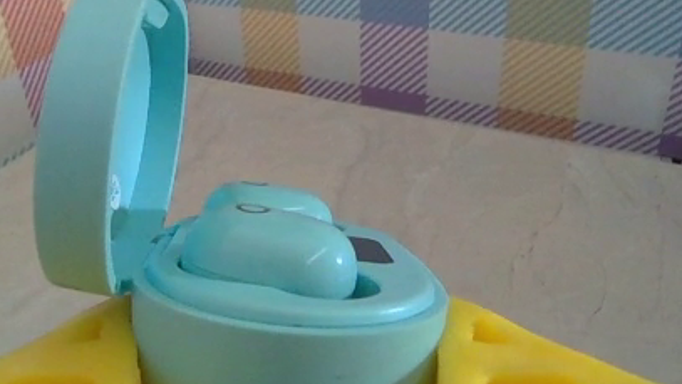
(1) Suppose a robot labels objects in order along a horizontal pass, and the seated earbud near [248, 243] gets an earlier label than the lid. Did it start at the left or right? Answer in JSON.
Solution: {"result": "right"}
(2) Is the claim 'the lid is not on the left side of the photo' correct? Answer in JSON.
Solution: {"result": "no"}
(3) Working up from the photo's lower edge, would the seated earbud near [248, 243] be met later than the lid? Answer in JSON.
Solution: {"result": "no"}
